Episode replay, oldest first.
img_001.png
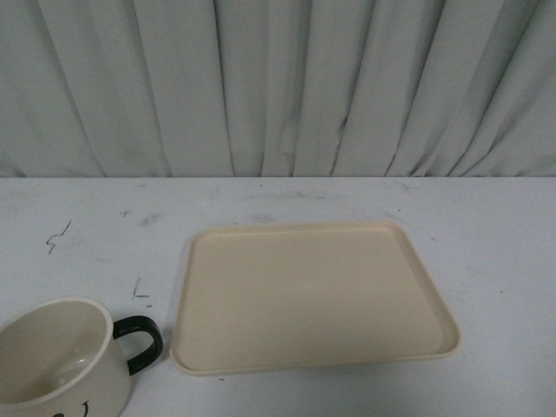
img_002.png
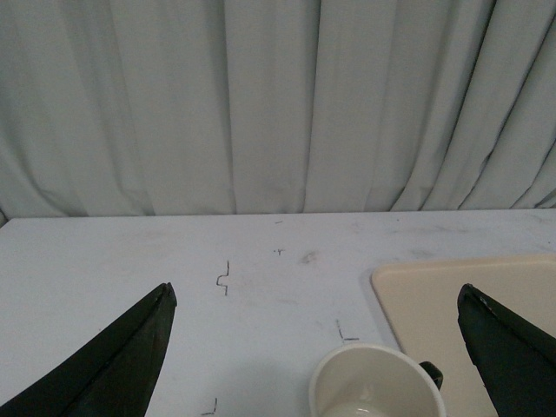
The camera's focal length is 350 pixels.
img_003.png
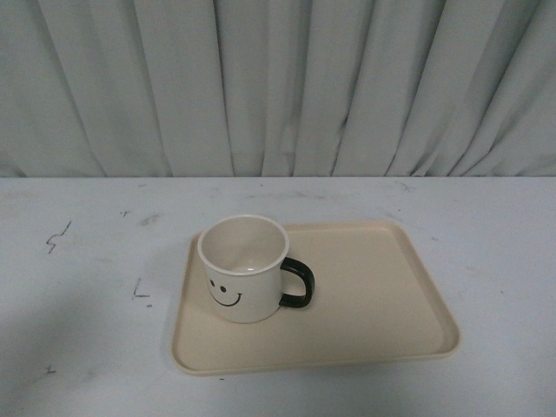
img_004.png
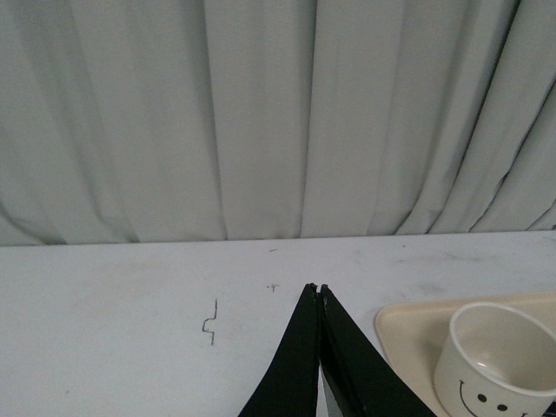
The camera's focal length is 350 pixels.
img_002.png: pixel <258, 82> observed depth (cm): 47
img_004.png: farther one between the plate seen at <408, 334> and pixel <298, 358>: plate seen at <408, 334>
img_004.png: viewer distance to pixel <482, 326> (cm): 34
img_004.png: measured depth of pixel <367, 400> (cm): 6
